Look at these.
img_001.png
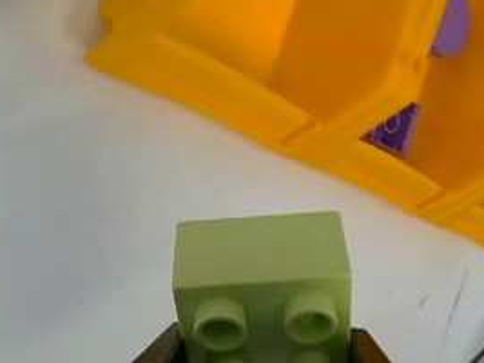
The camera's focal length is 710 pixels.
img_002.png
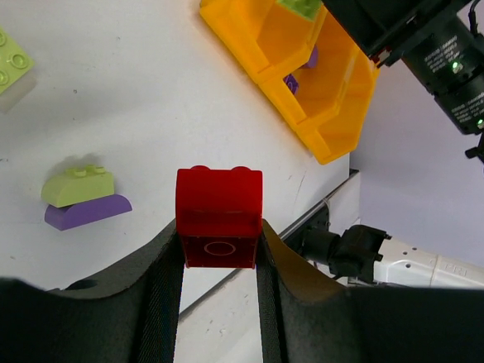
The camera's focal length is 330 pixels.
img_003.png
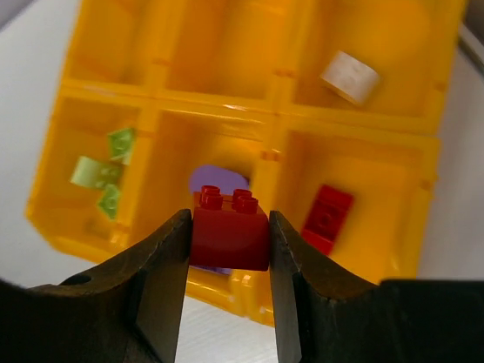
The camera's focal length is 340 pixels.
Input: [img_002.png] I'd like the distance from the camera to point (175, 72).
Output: I'd estimate 34.2 centimeters.
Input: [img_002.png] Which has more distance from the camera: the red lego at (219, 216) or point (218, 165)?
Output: Looks like point (218, 165).
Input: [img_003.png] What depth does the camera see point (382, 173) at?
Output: 31.4 centimeters.
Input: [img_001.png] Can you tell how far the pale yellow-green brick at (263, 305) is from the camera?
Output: About 12.2 centimeters from the camera.
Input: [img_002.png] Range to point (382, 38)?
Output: Maybe 29.2 centimeters.
